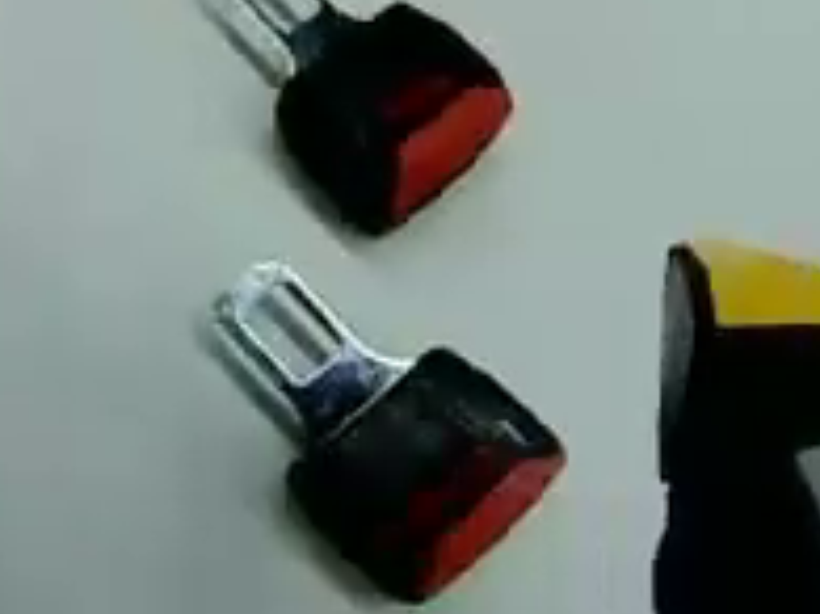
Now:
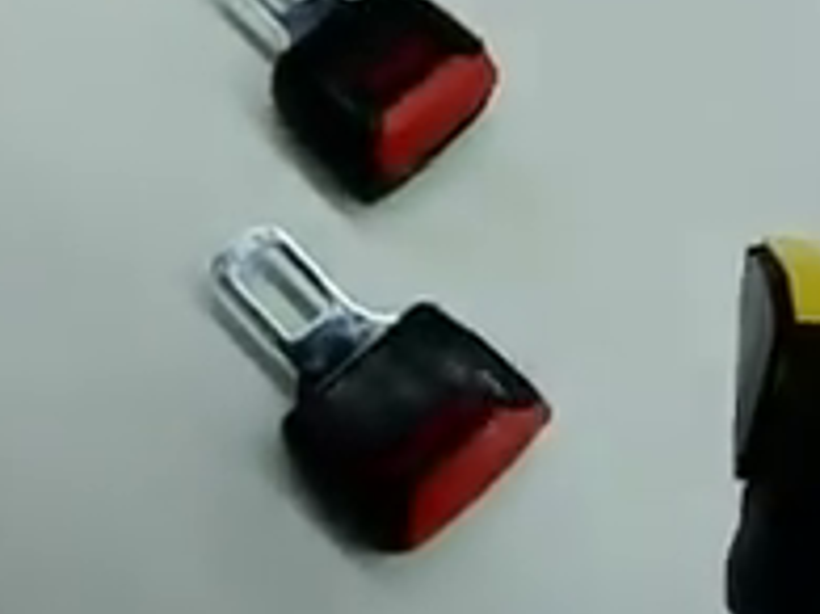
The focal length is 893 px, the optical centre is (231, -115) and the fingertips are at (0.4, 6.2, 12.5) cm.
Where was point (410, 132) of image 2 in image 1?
[424, 166]
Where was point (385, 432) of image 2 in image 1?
[399, 482]
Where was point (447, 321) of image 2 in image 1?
[465, 367]
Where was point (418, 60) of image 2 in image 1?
[435, 91]
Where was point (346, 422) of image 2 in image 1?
[359, 471]
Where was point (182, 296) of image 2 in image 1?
[183, 336]
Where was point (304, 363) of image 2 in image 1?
[313, 409]
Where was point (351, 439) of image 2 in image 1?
[363, 489]
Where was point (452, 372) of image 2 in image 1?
[469, 420]
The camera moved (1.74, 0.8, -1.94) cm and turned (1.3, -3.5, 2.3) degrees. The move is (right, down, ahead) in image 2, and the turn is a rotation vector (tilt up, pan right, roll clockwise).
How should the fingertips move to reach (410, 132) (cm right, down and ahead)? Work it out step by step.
Same point in image 1: (424, 166)
Lens distortion: large, but it mostly cancels out here
With the camera's turn undone = (424, 166) rotated by (-1.3, 3.5, -2.3) degrees = (495, 184)
Disparity in x = 495 - 410 = 85 px
Pixels from centre = 495 - 231 = 264 px
Depth = (focal length · move right - pixels from centre · move ahead) / disparity = (893 · 1.74 - 264 · (-1.94)) / 85 = (1553.82 - (-512.16)) / 85 = 2065.98 / 85 = 24.3 cm
Right of the camera ≈ 5.1 cm
Down from the camera ≈ 7.0 cm
Offset = (right, down, depth) - fingertips = (5.1, 7.0, 24.3) - (0.4, 6.2, 12.5) = (4.7, 0.8, 11.8) cm
Is that point where the fingertips would close? no
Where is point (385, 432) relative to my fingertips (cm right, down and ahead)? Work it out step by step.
Same point in image 1: (399, 482)
Lens distortion: too large to triangulate
Depth by eye ≈ 17.5 cm
Right of the camera ≈ 3.6 cm
Down from the camera ≈ 12.6 cm
Offset = (right, down, depth) - fingertips = (3.6, 12.6, 17.5) - (0.4, 6.2, 12.5) = (3.2, 6.4, 5.0) cm
Is that point where the fingertips would close? no
